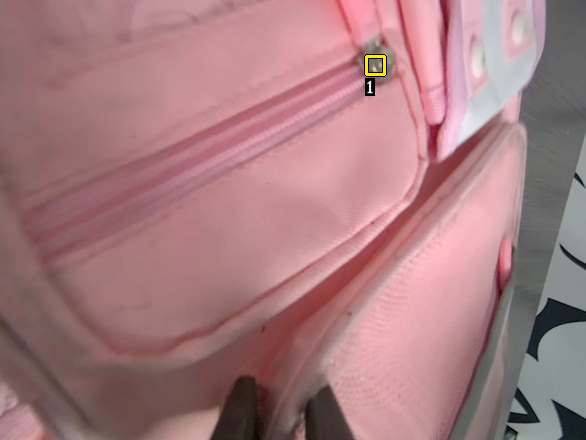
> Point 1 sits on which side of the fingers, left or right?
The side of the gripper that point 1 is on is the right.
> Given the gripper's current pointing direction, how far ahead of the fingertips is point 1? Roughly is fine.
The gripper's remaining advance to be level with point 1 is 43 mm.
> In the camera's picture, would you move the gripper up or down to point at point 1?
From the wrist cam's viewpoint, getting the tool on point 1 means going up.
